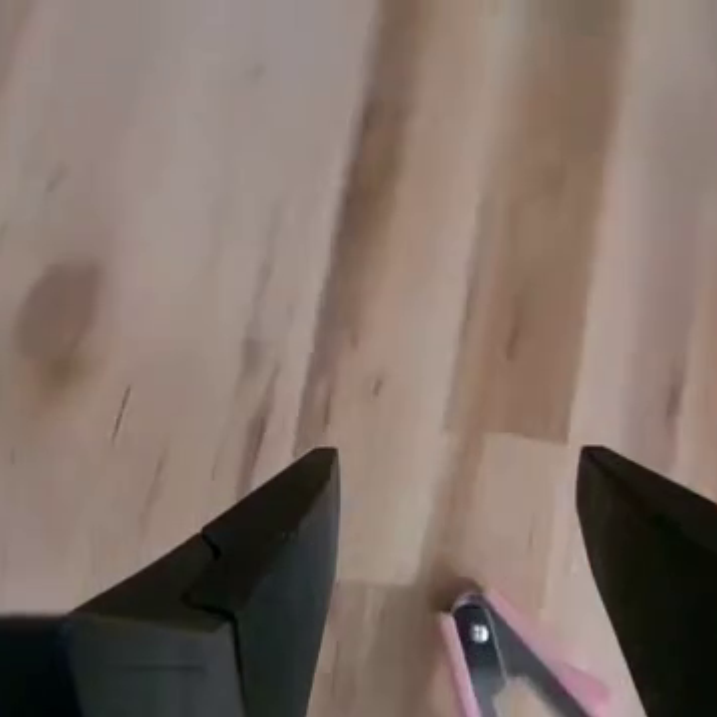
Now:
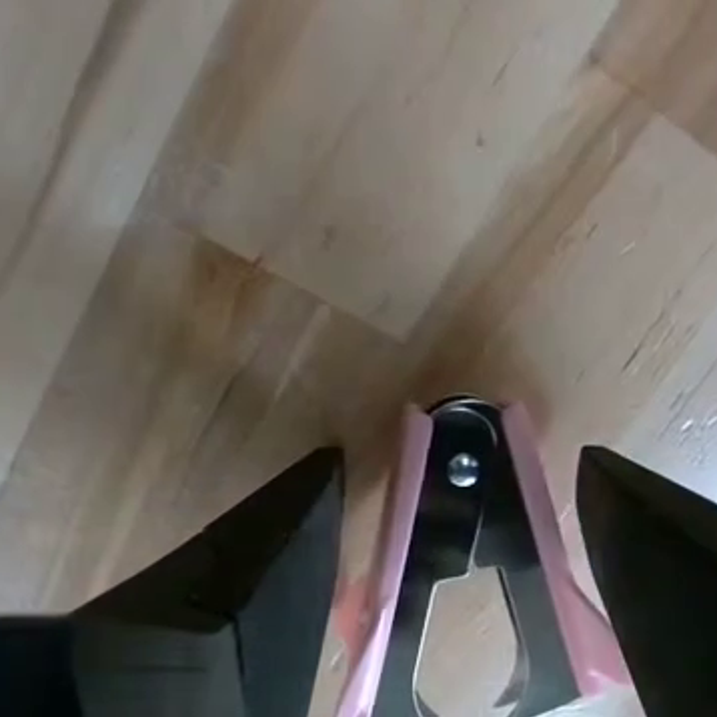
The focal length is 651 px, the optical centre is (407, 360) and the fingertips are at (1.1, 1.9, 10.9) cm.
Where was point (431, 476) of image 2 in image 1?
[464, 642]
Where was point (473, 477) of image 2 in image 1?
[485, 634]
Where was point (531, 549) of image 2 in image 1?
[534, 659]
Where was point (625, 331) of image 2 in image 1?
[518, 536]
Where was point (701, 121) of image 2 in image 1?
[508, 424]
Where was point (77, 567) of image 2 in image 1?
out of view
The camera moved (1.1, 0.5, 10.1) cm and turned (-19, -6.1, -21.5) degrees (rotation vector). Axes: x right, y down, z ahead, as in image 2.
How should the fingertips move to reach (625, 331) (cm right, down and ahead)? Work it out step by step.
In image 1: (518, 536)
Lens distortion: small
Corrected for the turn = (518, 536) rotated by (19, 6.1, 21.5) degrees = (552, 362)
Parallax in x = 552 − 625 = -73 px
Pixels from centre = 552 − 407 = 145 px
Depth = (focal length × move right − pixels from centre × move ahead) ÷ parallax = (651 × 1.1 − 145 × 10.1) ÷ (-73) = (716.1 − 1464.5) ÷ (-73) = -748.4 ÷ (-73) = 10.3 cm
Right of the camera = (x − centre x) × depth ÷ focal length = (625 − 407) × 10.3 ÷ 651 = 3.4 cm
Down from the camera = (y − centre y) × depth ÷ focal length = (331 − 360) × 10.3 ÷ 651 = -0.5 cm
From the fingertips = (right, down, depth) − fingertips = (3.4, -0.5, 10.3) − (1.1, 1.9, 10.9) = (2.3, -2.4, -0.6) cm
If I closed now, would that point be between the fingertips? no
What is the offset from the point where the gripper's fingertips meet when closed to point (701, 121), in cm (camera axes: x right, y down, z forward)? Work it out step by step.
In image 1: (508, 424)
Lens distortion: small
Corrected for the turn = (508, 424) rotated by (19, 6.1, 21.5) degrees = (591, 257)
Parallax in y = 257 − 121 = 136 px
Pixels from centre = 257 − 360 = -103 px
Depth = (focal length × move down − pixels from centre × move ahead) ÷ parallax = (651 × 0.5 − (-103) × 10.1) ÷ 136 = (325.5 − (-1040.3)) ÷ 136 = 1365.8 ÷ 136 = 10.0 cm
Right of the camera = (x − centre x) × depth ÷ focal length = (701 − 407) × 10.0 ÷ 651 = 4.5 cm
Down from the camera = (y − centre y) × depth ÷ focal length = (121 − 360) × 10.0 ÷ 651 = -3.7 cm
From the fingertips = (right, down, depth) − fingertips = (4.5, -3.7, 10.0) − (1.1, 1.9, 10.9) = (3.4, -5.6, -0.9) cm
If I closed now, would that point be between the fingertips? no
